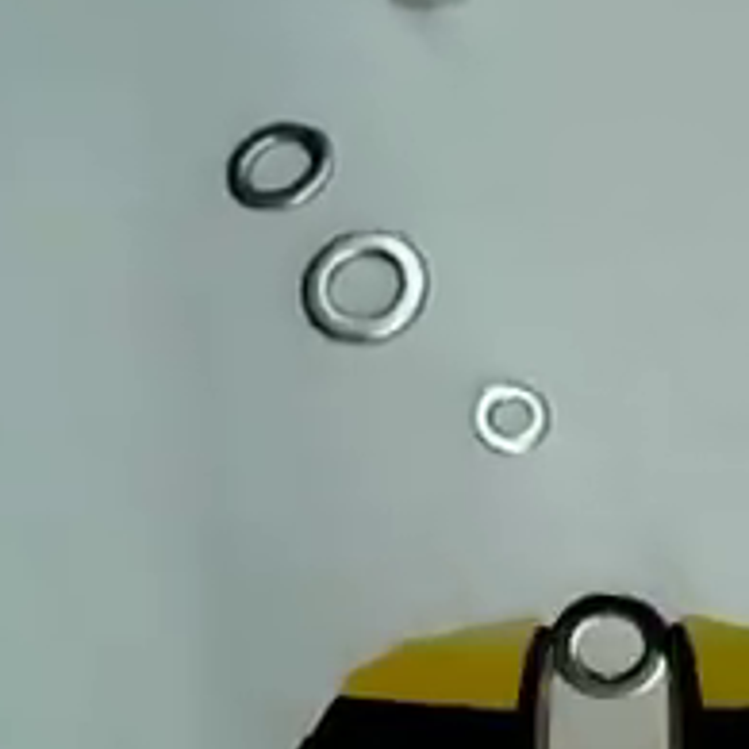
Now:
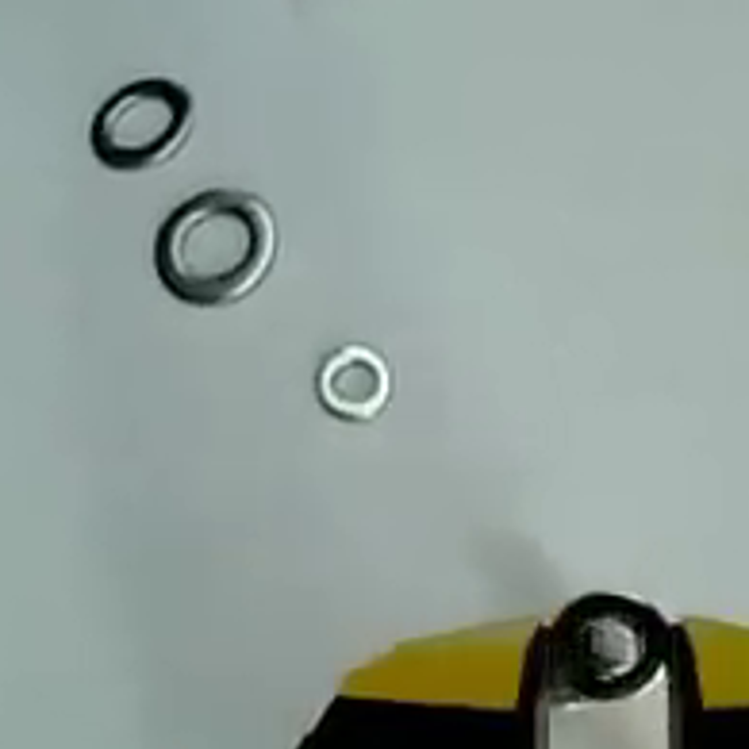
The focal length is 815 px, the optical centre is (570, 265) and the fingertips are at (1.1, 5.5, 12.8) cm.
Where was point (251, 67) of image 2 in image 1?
[385, 111]
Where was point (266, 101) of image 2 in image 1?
[405, 146]
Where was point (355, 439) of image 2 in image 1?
[514, 473]
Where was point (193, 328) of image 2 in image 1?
[345, 366]
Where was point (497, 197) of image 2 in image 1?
[641, 239]
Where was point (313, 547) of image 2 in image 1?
[473, 578]
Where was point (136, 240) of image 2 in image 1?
[278, 279]
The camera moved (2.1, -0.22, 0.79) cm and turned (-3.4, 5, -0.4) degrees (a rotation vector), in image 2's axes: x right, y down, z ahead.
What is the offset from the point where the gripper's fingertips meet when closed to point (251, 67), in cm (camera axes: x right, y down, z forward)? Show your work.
In image 1: (385, 111)
Lens distortion: too large to triangulate
Estimated depth ≈ 25.0 cm
Right of the camera ≈ -10.6 cm
Down from the camera ≈ -6.6 cm
From the fingertips = (right, down, depth) - fingertips = (-10.6, -6.6, 25.0) - (1.1, 5.5, 12.8) = (-11.7, -12.1, 12.2) cm
Between the fingers? no
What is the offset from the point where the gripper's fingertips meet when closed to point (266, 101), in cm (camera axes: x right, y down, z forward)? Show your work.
In image 1: (405, 146)
Lens distortion: too large to triangulate
Estimated depth ≈ 24.4 cm
Right of the camera ≈ -9.7 cm
Down from the camera ≈ -5.2 cm
From the fingertips = (right, down, depth) - fingertips = (-9.7, -5.2, 24.4) - (1.1, 5.5, 12.8) = (-10.8, -10.7, 11.6) cm
Between the fingers? no
